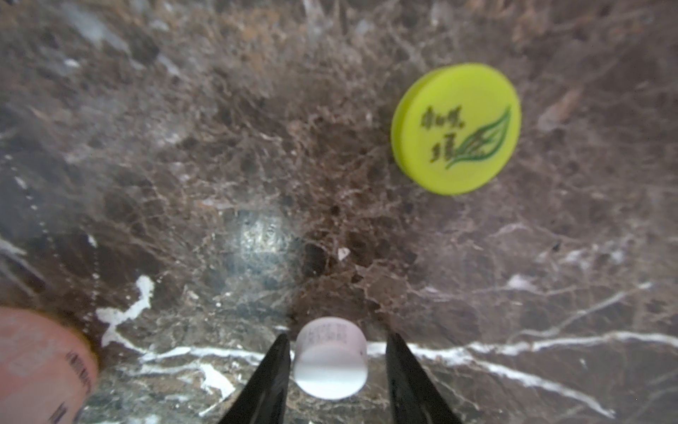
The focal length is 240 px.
### Who is nearer to the camera, the white cap seen at 330,352 or the yellow-green cap seen at 455,125? Tell me briefly.
The yellow-green cap, it seems.

### How much jaw opening does the white cap seen at 330,352 require? Tell me briefly.
Roughly 27 mm.

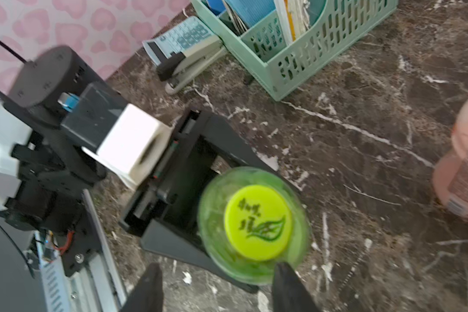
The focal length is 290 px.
### How much jaw opening does the yellow-green cap seen at 257,213 require? Tell me briefly.
Roughly 29 mm.

